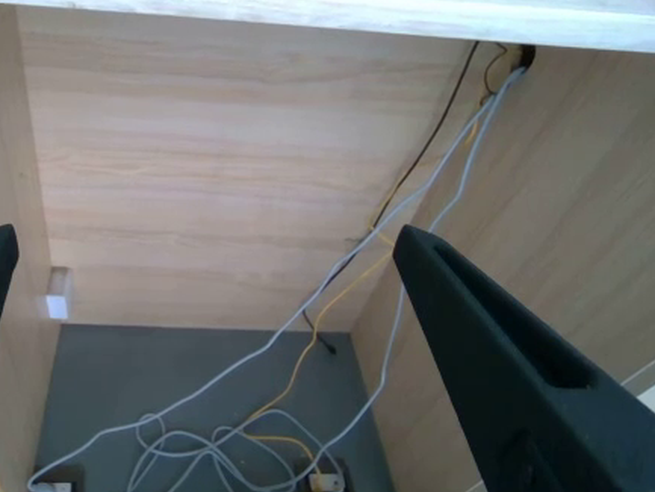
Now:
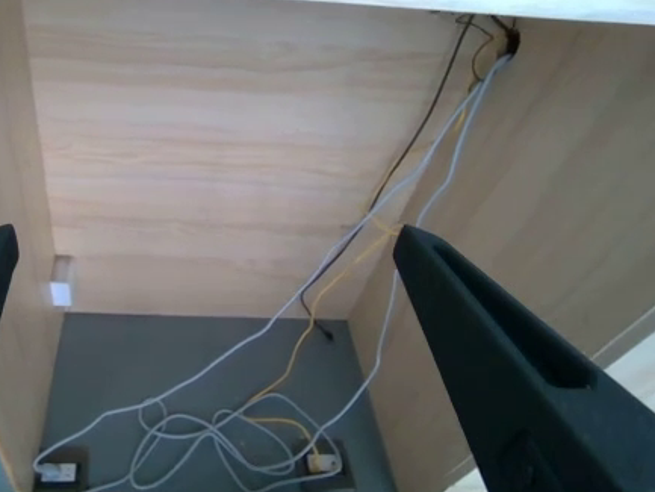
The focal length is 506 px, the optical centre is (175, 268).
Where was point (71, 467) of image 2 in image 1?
[67, 486]
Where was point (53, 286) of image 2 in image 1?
[49, 298]
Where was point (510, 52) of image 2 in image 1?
[524, 65]
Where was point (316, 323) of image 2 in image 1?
[319, 336]
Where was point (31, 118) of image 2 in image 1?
[26, 129]
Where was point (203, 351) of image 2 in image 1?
[203, 366]
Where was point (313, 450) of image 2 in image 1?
[316, 469]
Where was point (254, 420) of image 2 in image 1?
[255, 437]
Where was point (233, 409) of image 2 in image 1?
[233, 426]
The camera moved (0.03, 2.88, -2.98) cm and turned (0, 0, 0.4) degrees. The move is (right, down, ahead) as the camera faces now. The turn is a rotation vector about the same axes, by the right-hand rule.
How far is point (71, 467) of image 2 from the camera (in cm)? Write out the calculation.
Same point in image 1: (67, 486)
Lens distortion: small
Corrected for the turn = (67, 486) rotated by (0, 0, -0.4) degrees = (69, 487)
Shift in y = 487 - 467 = 20 px
Pixels from centre = 487 - 268 = 219 px
Depth = (focal length * move down - pixels from centre * move ahead) / shift = (506 * 2.88 - 219 * (-2.98)) / 20 = (1457.28 - (-652.62)) / 20 = 2109.9 / 20 = 105.5 cm
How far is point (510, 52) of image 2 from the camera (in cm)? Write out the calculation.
Same point in image 1: (524, 65)
Lens distortion: small
Corrected for the turn = (524, 65) rotated by (0, 0, -0.4) degrees = (523, 63)
Shift in x = 523 - 510 = 13 px
Pixels from centre = 523 - 175 = 348 px
Depth = (focal length * move right - pixels from centre * move ahead) / shift = (506 * 0.03 - 348 * (-2.98)) / 13 = (15.18 - (-1037.04)) / 13 = 1052.22 / 13 = 80.9 cm
